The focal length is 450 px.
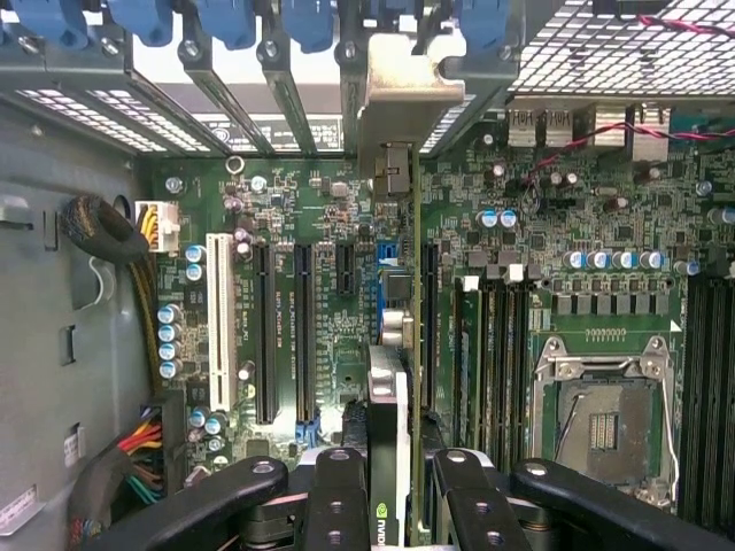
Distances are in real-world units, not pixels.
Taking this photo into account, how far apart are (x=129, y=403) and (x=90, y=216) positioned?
9.5 cm

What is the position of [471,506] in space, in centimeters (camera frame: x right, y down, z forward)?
(1.9, 4.1, 8.2)

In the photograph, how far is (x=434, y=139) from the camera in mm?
188

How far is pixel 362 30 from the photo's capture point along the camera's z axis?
114 mm

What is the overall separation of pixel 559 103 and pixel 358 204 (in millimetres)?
103

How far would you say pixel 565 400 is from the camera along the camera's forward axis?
9.29 inches

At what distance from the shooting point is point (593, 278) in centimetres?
23.3

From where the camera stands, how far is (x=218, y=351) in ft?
0.716

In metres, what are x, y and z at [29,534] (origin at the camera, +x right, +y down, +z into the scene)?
(-0.111, 0.083, 0.147)

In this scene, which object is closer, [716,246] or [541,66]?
[541,66]

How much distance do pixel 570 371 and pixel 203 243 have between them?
0.648 ft

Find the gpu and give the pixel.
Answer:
(388,395)

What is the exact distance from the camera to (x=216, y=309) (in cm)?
21.8

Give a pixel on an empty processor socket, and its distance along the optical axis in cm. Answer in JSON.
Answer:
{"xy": [602, 413], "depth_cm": 23.7}

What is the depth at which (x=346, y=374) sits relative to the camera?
0.763 ft

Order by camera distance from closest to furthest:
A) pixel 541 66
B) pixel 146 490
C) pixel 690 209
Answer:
pixel 541 66, pixel 146 490, pixel 690 209

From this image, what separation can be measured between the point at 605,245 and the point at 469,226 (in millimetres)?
73

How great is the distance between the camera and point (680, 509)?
242 mm

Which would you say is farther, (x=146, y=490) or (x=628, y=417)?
(x=628, y=417)
